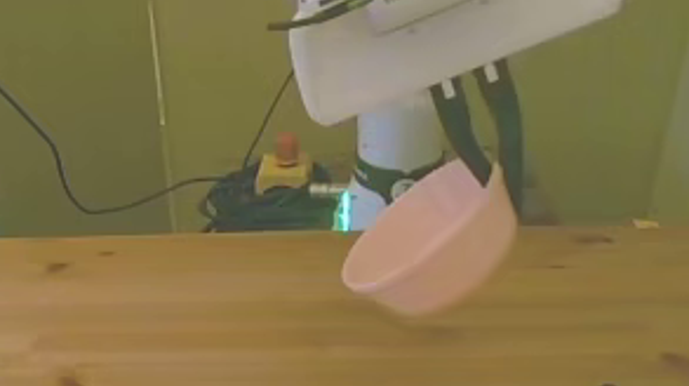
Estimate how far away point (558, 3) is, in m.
0.55
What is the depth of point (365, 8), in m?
0.56
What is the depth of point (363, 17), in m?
0.57
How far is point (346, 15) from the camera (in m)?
0.56
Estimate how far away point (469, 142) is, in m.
0.58
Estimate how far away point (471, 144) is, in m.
0.59
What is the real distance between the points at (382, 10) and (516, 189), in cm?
14.0
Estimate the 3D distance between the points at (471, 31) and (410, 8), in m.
0.04
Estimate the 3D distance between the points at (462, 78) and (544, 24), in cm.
5.6
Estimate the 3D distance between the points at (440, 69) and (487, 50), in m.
0.03
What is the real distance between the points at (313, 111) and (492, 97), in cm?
11.0
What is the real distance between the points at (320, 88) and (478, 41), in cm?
9.8
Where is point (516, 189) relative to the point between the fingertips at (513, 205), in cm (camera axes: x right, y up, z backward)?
-0.2, 0.9, 1.4
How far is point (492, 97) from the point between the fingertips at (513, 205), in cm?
7.3
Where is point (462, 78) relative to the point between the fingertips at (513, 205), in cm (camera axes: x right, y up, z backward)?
-4.0, 7.5, 3.1
